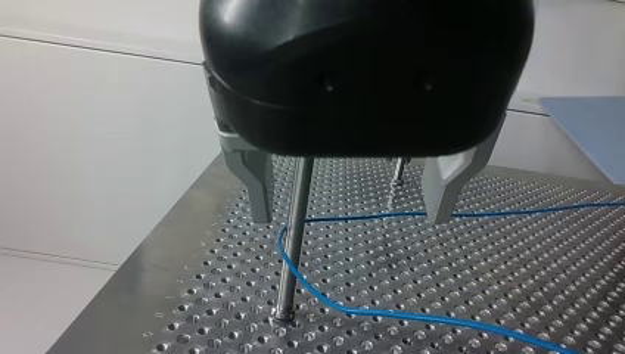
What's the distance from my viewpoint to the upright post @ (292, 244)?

1.0 feet

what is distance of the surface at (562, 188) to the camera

2.3 feet

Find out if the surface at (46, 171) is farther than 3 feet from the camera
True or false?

true

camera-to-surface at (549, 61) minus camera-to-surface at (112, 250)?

-0.7 feet

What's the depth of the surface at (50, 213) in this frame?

4.6 feet

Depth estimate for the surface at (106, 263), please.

4.8 feet

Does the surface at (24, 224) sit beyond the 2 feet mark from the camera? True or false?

true

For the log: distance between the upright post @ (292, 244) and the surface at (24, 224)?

4.7 feet

